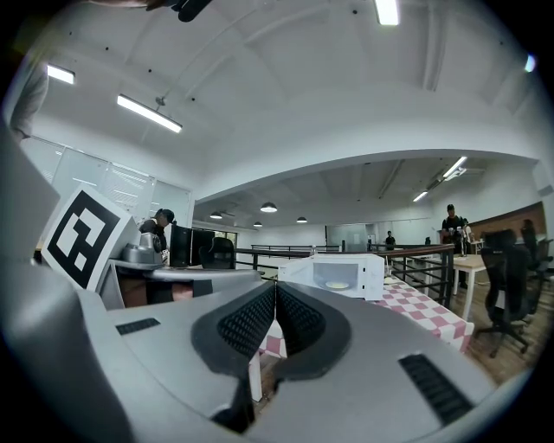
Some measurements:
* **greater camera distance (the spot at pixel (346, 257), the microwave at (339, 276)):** microwave at (339, 276)
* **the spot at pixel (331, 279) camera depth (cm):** 88
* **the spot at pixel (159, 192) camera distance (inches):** 92
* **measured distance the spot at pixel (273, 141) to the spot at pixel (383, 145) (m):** 1.74
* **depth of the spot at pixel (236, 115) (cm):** 236
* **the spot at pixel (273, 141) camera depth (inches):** 85
